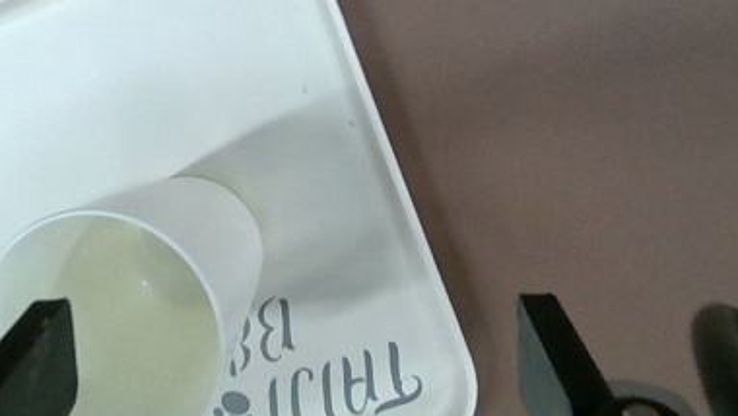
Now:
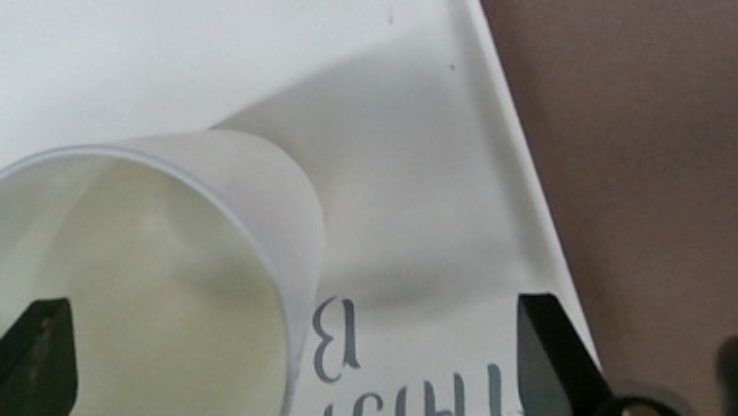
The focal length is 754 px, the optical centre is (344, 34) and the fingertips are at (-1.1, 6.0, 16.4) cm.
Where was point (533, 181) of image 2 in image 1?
[410, 208]
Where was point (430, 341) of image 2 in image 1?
[345, 327]
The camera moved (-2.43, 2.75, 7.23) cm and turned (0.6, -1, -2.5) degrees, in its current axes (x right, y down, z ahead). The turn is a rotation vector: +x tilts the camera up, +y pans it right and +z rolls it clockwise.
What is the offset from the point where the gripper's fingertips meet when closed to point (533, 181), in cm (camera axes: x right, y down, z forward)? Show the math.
Match in image 1: (410, 208)
Lens distortion: small
With the camera's turn undone = (410, 208) rotated by (-0.6, 1, 2.5) degrees = (416, 220)
Disparity in x = 416 - 533 = -117 px
Pixels from centre = 416 - 344 = 72 px
Depth = (focal length · move right - pixels from centre · move ahead) / disparity = (754 · (-2.43) - 72 · 7.23) / (-117) = (-1832.22 - 520.56) / (-117) = -2352.78 / (-117) = 20.1 cm
Right of the camera = (x - centre x) · depth / focal length = (533 - 344) · 20.1 / 754 = 5.0 cm
Down from the camera = (y - centre y) · depth / focal length = (181 - 34) · 20.1 / 754 = 3.9 cm
From the fingertips = (right, down, depth) - fingertips = (5.0, 3.9, 20.1) - (-1.1, 6.0, 16.4) = (6.1, -2.1, 3.7) cm
Between the fingers? no
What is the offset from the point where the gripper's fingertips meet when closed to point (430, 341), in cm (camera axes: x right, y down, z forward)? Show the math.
Match in image 1: (345, 327)
Lens distortion: small
With the camera's turn undone = (345, 327) rotated by (-0.6, 1, 2.5) degrees = (345, 336)
Disparity in x = 345 - 430 = -85 px
Pixels from centre = 345 - 344 = 1 px
Depth = (focal length · move right - pixels from centre · move ahead) / disparity = (754 · (-2.43) - 1 · 7.23) / (-85) = (-1832.22 - 7.23) / (-85) = -1839.45 / (-85) = 21.6 cm
Right of the camera = (x - centre x) · depth / focal length = (430 - 344) · 21.6 / 754 = 2.5 cm
Down from the camera = (y - centre y) · depth / focal length = (341 - 34) · 21.6 / 754 = 8.8 cm
From the fingertips = (right, down, depth) - fingertips = (2.5, 8.8, 21.6) - (-1.1, 6.0, 16.4) = (3.6, 2.8, 5.2) cm
Between the fingers? no
